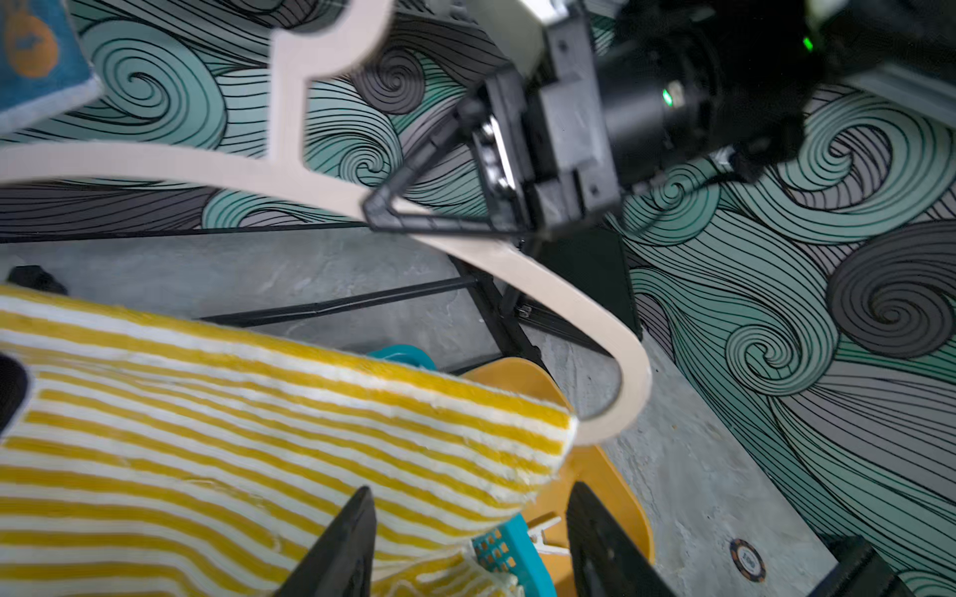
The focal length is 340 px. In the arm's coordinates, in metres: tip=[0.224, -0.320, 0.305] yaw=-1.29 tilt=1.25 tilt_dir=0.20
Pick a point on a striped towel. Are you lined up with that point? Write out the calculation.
Striped towel: pixel (259, 439)
Spot straight below the gripper: below the picture
Error right in the picture ~ -0.097 m
Error up in the picture ~ 0.052 m
Picture right, in the arm's axes = (cos(yaw), sin(yaw)) = (cos(-1.29), sin(-1.29)) = (0.277, -0.961)
Picture up, in the arm's axes = (-sin(yaw), cos(yaw)) = (0.961, 0.277)
Move = error right * picture right + error up * picture up = -0.097 * (0.277, -0.961) + 0.052 * (0.961, 0.277) = (0.023, 0.108) m
New position = tip + move = (0.224, -0.320) + (0.023, 0.108) = (0.247, -0.212) m
Distance to move = sqrt(0.023**2 + 0.108**2) = 0.110 m
Lined up (within 0.02 m)? 0.110 >= 0.02, so no
